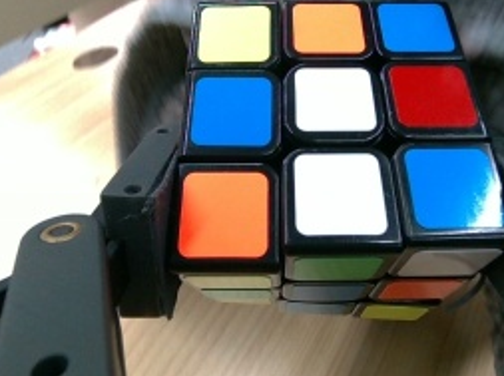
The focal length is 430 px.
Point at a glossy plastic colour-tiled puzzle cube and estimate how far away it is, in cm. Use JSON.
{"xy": [341, 215], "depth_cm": 7.6}
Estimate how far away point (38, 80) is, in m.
0.431
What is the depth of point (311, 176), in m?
0.080
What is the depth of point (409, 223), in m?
0.075
